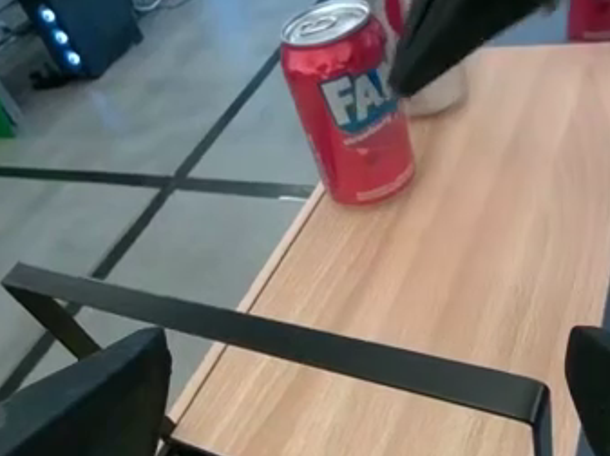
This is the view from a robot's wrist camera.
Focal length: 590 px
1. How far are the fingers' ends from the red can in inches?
10.8 inches
